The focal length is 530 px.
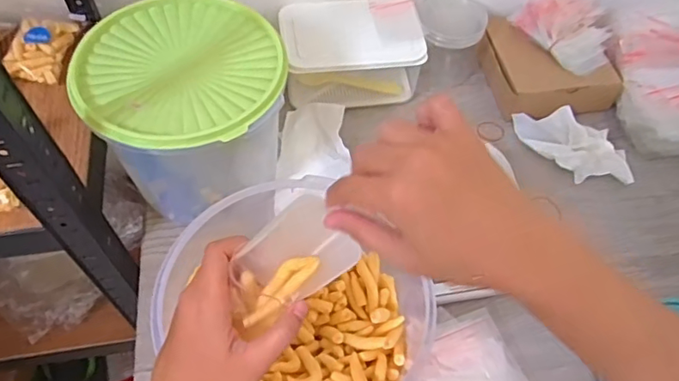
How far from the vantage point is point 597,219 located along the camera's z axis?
2.232ft

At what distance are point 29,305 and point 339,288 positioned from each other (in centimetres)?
59.1

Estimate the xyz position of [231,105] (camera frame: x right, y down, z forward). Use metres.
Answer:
(-0.103, -0.082, 0.508)

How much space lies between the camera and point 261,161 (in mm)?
645

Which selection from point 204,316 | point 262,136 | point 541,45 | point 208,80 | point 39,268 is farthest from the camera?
point 39,268

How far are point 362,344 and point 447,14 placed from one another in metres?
0.527

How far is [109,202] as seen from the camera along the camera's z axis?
0.877 meters

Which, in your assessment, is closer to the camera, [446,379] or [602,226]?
[446,379]

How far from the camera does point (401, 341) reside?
449 mm

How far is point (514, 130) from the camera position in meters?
0.738

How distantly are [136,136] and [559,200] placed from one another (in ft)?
1.685

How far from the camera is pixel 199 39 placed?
566 millimetres

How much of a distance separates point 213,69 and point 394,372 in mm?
340

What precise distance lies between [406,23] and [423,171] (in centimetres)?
50.3

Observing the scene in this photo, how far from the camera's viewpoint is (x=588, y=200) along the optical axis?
0.688 meters

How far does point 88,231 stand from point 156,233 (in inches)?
3.87

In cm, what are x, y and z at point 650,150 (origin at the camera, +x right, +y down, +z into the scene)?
(41.8, -5.4, 71.5)

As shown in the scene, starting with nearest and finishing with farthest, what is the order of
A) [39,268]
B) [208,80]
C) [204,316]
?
[204,316], [208,80], [39,268]

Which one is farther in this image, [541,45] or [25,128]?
[541,45]

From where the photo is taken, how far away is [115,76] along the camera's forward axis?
528 mm

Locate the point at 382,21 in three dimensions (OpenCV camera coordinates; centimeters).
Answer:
(5.7, -22.7, 71.3)

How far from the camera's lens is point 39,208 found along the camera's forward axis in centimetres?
49.5
